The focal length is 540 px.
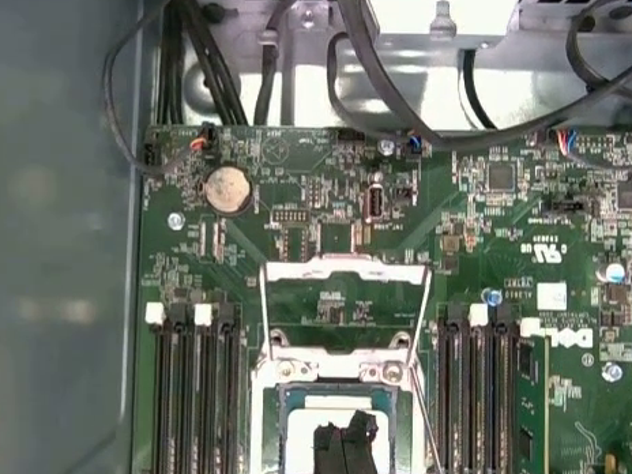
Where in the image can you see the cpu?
[315, 441]

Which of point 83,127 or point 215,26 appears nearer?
point 83,127

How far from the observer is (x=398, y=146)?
0.812ft

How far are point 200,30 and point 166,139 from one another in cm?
5.6

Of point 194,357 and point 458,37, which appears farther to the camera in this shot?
point 194,357

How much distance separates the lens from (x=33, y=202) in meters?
0.158

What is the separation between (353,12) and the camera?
0.577 feet

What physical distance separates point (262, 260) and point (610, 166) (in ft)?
0.533

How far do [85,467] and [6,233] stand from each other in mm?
102

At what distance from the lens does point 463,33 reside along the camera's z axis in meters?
0.167

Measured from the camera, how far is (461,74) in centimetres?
26.2

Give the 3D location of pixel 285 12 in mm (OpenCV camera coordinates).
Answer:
(-15, -109, 261)

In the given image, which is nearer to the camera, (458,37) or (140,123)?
(458,37)

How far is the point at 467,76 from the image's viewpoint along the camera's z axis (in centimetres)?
25.3

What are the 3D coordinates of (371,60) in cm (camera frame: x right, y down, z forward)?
(1.9, -6.0, 18.2)

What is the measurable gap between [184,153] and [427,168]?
0.355 feet

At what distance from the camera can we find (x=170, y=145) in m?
0.248

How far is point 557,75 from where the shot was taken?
0.262m
